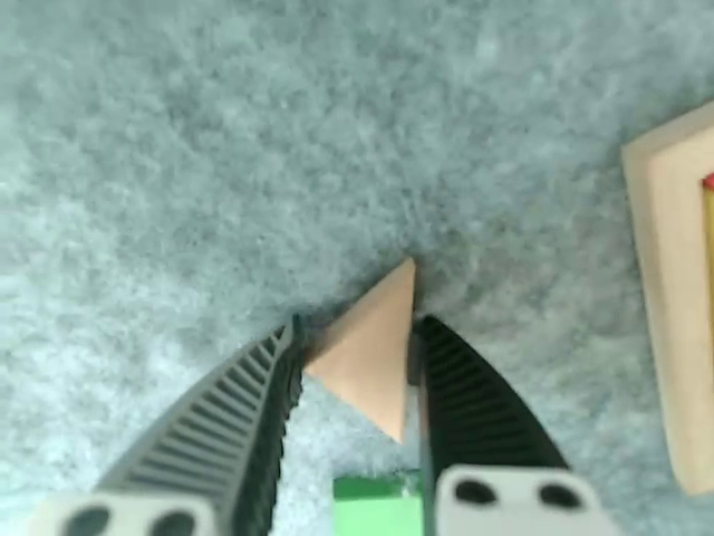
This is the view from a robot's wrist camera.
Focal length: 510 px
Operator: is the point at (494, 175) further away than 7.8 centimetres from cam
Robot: Yep
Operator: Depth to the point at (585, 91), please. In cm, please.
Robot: Around 8.9 centimetres
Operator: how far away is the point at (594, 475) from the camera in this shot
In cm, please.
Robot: Around 15.3 centimetres
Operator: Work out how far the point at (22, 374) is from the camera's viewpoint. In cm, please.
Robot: Around 11.6 centimetres
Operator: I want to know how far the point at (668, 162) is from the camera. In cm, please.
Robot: Around 9.2 centimetres
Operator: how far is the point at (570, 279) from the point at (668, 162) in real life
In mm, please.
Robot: Around 31 millimetres
